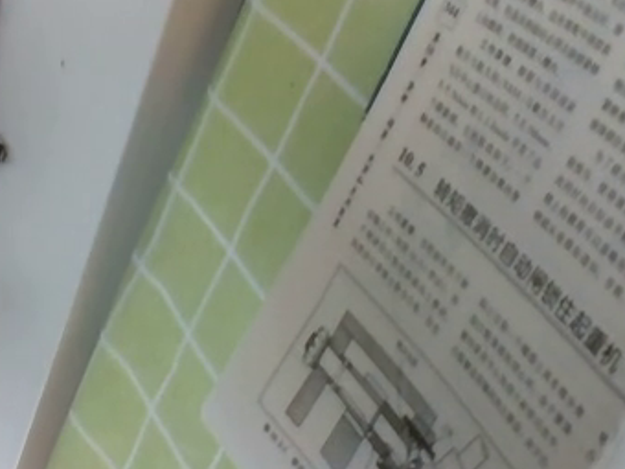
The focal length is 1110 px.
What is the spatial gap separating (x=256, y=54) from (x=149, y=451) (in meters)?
0.166

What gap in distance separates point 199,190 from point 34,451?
203 millimetres

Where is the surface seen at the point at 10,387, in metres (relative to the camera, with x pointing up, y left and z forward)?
(-0.082, 0.162, 0.588)

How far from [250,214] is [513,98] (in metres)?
0.142

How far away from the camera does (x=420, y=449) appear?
0.990ft

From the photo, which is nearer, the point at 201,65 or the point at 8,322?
the point at 201,65

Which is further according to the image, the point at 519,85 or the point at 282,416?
the point at 282,416

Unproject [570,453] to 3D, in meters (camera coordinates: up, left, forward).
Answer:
(-0.052, -0.061, 0.263)

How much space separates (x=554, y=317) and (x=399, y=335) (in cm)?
5.5

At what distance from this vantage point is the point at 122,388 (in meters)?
0.476

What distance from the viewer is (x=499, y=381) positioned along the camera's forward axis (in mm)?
285

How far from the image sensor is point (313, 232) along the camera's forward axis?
1.167 ft

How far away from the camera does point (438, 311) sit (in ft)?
1.012

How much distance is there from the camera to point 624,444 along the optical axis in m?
0.252

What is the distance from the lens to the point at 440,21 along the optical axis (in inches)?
12.97

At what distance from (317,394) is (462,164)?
83 millimetres

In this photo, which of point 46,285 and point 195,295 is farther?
point 46,285

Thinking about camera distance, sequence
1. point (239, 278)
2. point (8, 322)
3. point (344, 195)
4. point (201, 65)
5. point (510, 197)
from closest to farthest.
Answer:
point (510, 197) → point (344, 195) → point (239, 278) → point (201, 65) → point (8, 322)

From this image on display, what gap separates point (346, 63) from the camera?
0.389 metres

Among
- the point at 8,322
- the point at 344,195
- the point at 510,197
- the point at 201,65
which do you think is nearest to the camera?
the point at 510,197

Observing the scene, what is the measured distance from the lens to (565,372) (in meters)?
0.270

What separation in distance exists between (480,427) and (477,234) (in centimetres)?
5.3

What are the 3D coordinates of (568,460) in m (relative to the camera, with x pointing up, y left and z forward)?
(-0.053, -0.060, 0.262)
